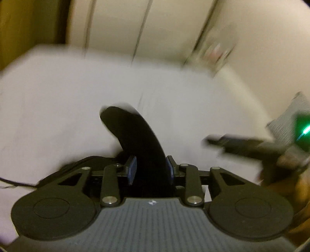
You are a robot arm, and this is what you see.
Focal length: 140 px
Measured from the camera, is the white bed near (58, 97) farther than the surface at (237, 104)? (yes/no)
No
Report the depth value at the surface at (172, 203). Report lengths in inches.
Approximately 2.3 inches
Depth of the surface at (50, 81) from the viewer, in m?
Approximately 0.716 metres
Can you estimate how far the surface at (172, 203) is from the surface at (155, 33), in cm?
Approximately 209.5 centimetres
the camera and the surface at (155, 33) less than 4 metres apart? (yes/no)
Yes
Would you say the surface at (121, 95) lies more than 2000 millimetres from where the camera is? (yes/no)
No
